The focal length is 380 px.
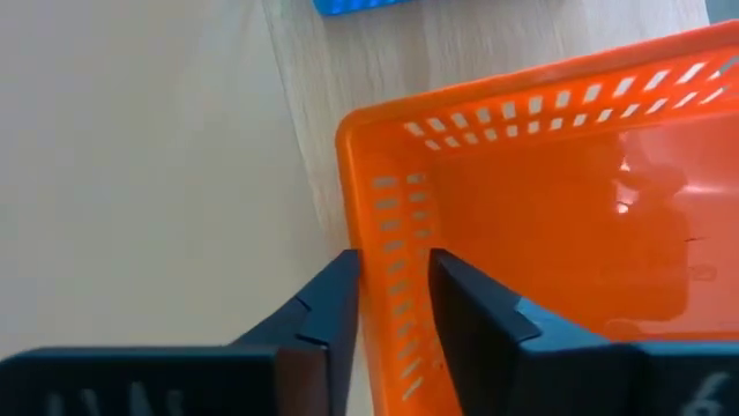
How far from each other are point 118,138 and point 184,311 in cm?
13.7

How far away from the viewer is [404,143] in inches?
5.32

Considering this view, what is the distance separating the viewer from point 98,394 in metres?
0.04

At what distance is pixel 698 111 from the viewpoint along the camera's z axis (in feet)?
0.48

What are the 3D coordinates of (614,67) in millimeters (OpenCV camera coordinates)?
(61, -35, 93)

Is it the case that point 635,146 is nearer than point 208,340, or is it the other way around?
point 635,146

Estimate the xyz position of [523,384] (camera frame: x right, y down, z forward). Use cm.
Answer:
(2.5, 2.8, 6.0)

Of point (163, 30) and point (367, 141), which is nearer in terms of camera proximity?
point (367, 141)

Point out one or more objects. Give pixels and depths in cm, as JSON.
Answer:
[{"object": "orange basket", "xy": [543, 197], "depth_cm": 17.1}]

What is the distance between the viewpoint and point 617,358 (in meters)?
0.04

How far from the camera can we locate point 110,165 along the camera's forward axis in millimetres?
277

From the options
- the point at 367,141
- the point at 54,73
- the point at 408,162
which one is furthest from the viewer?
the point at 54,73

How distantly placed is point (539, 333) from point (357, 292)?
0.128 feet

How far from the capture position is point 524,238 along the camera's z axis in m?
0.17

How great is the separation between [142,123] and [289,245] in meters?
0.14

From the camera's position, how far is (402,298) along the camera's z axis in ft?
0.40

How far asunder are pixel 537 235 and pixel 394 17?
0.694 feet

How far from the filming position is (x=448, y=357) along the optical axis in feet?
0.30
